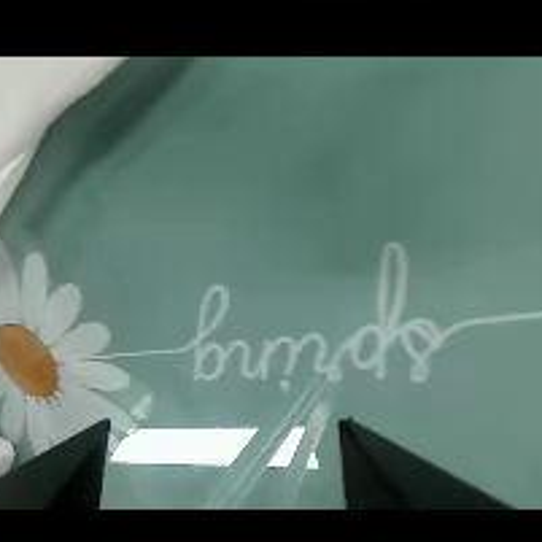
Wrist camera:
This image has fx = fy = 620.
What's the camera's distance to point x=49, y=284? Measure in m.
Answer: Point x=49, y=284 is at a depth of 0.267 m.
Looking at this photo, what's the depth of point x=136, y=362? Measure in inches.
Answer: Point x=136, y=362 is at a depth of 10.3 in.
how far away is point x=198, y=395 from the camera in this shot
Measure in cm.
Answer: The camera sees point x=198, y=395 at a depth of 25.2 cm.
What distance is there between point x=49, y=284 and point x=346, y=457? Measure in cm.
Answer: The straight-line distance between point x=49, y=284 and point x=346, y=457 is 15.3 cm.
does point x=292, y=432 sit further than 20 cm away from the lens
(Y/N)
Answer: Y
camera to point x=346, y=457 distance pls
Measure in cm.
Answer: From the lens, point x=346, y=457 is about 18.7 cm away.
